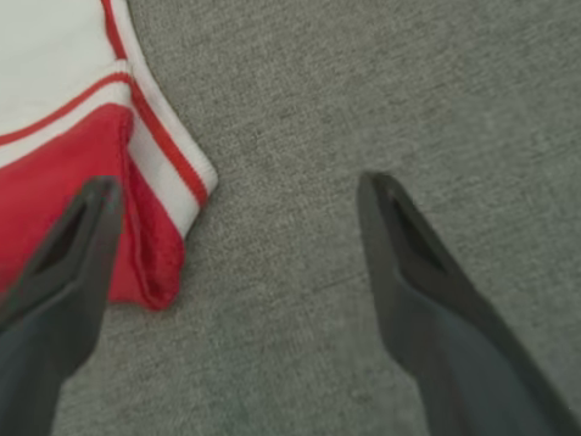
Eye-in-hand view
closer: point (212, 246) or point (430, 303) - point (430, 303)
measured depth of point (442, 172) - 12.7cm
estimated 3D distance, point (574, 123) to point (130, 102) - 9.7cm
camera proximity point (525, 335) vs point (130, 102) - point (525, 335)
